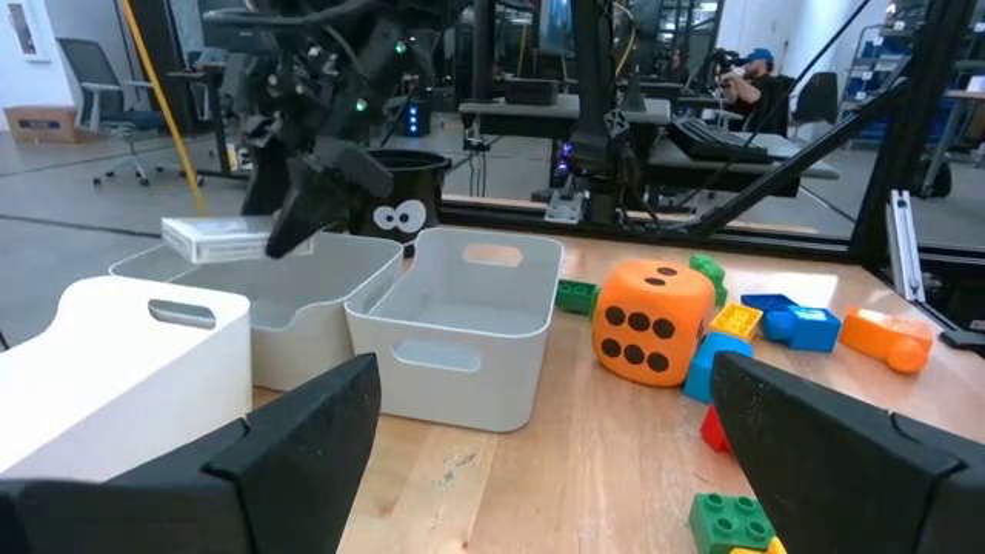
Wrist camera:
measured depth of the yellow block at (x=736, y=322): 44.0cm.
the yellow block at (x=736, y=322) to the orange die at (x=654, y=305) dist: 11.4cm.
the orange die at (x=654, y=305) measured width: 8.2cm.
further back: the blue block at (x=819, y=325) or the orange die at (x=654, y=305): The blue block.
